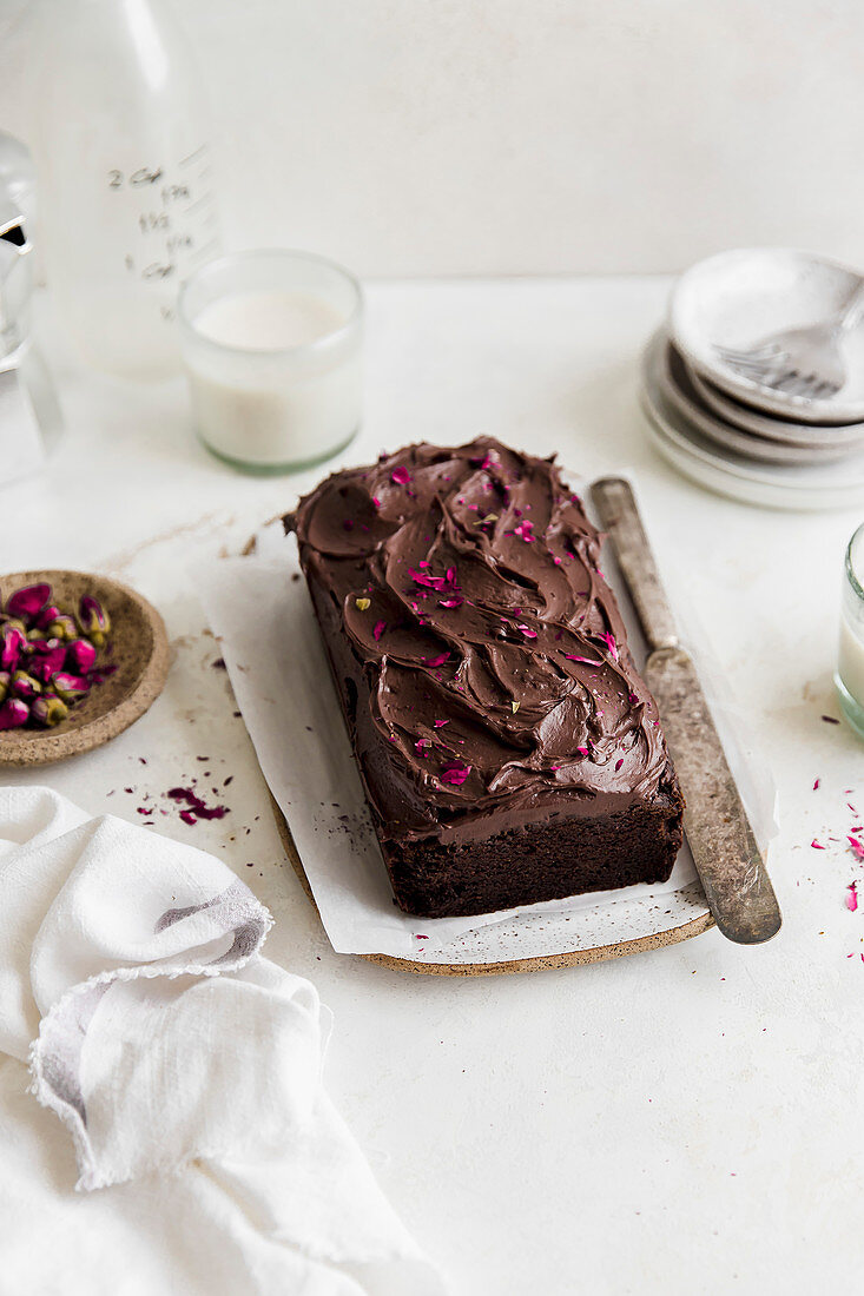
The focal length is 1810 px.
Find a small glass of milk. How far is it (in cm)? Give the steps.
Pixel: (274, 358)
Endpoints: (263, 251), (282, 471)
Apparent size = sqrt((282 - 263)^2 + (471 - 251)^2) = 221 px
Real size: about 10.2 cm
Distance from the camera = focal length * real size / apparent size = 1810 * 10.2 / 221 = 83.5 cm
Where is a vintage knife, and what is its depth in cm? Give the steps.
Pixel: (693, 738)
Endpoints: (607, 477), (756, 944)
Apparent size = sqrt((756 - 607)^2 + (944 - 477)^2) = 490 px
Real size: about 19.2 cm
Distance from the camera = focal length * real size / apparent size = 1810 * 19.2 / 490 = 70.9 cm
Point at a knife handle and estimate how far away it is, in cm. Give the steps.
Pixel: (635, 559)
Endpoints: (606, 477), (667, 647)
Apparent size = sqrt((667 - 606)^2 + (647 - 477)^2) = 181 px
Real size: about 7.9 cm
Distance from the camera = focal length * real size / apparent size = 1810 * 7.9 / 181 = 79.0 cm
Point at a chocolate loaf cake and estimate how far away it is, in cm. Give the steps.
Pixel: (485, 679)
Endpoints: (395, 454), (569, 893)
Apparent size = sqrt((569 - 395)^2 + (893 - 454)^2) = 472 px
Real size: about 17.8 cm
Distance from the camera = focal length * real size / apparent size = 1810 * 17.8 / 472 = 68.3 cm
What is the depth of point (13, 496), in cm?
84.4
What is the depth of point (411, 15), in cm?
84.9
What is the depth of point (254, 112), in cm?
87.7
